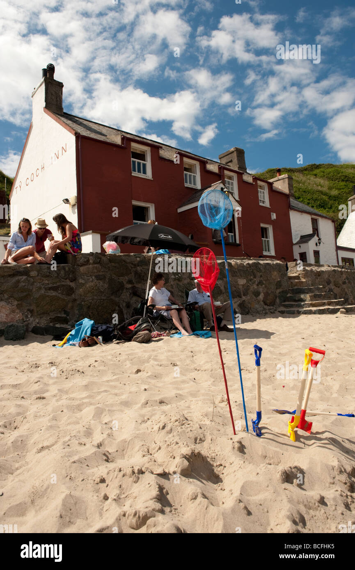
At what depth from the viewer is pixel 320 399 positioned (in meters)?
3.07

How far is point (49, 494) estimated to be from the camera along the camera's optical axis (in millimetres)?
1756

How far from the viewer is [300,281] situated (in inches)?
395

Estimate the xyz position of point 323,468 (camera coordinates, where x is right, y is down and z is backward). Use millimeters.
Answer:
(873, 1100, -2059)

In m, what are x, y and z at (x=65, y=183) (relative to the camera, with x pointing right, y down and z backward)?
(-4.19, -3.80, -12.80)

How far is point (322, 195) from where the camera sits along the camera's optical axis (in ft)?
135

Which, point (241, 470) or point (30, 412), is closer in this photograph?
point (241, 470)

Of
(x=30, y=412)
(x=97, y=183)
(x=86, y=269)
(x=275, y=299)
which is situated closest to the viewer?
(x=30, y=412)

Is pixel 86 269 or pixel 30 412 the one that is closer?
pixel 30 412

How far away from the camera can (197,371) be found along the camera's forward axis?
12.4ft

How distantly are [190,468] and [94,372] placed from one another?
1.85 meters

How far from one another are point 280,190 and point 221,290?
1465 centimetres

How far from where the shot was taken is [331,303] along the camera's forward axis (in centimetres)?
909

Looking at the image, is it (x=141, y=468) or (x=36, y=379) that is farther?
(x=36, y=379)

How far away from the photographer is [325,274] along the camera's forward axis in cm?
1109

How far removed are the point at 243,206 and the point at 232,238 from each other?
2251 mm

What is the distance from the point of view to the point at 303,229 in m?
21.8

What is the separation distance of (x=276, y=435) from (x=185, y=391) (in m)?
0.99

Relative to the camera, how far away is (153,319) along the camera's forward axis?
584cm

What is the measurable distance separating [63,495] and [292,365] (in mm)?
2914

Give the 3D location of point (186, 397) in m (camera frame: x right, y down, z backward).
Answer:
(0.08, 0.99, -3.02)

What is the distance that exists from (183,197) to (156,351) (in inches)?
480
